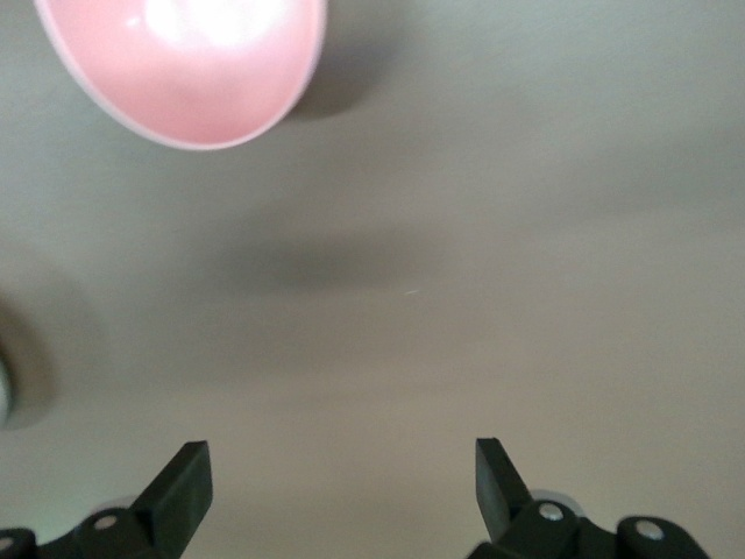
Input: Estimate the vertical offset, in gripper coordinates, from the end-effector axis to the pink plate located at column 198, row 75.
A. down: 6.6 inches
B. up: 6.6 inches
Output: B
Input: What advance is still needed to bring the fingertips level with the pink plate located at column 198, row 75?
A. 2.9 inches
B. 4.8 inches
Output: B
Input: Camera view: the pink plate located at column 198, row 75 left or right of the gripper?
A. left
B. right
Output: A
